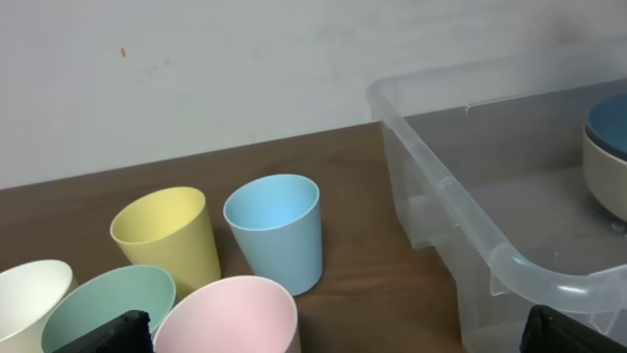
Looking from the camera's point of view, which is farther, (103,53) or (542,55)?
(103,53)

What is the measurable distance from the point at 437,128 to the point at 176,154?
419mm

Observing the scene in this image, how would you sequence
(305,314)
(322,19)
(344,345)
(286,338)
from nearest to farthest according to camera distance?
(286,338) → (344,345) → (305,314) → (322,19)

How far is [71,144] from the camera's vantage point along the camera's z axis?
605mm

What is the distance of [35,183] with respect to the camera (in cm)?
63.4

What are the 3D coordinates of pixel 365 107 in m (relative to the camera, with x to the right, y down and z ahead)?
(0.081, -0.107, 0.603)

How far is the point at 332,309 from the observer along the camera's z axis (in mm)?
312

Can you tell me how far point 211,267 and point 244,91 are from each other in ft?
1.04

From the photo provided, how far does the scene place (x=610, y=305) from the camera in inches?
5.10

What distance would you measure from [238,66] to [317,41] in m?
0.12

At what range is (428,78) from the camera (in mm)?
352

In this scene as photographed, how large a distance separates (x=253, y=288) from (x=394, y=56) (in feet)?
1.44

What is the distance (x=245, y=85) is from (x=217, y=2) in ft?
0.37

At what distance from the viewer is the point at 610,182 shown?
1.021 ft

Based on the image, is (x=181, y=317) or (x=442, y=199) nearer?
(x=442, y=199)

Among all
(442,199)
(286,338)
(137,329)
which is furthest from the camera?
(286,338)

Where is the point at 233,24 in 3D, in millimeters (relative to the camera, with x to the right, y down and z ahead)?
(-106, -204, 533)

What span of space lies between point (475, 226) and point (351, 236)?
23.0cm

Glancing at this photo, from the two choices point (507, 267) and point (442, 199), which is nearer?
point (507, 267)

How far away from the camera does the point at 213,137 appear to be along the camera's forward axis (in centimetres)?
61.3

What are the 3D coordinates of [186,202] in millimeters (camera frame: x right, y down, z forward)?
(-110, 23, 342)

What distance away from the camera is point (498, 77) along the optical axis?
35.8cm

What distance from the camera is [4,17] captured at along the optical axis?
51.8 centimetres
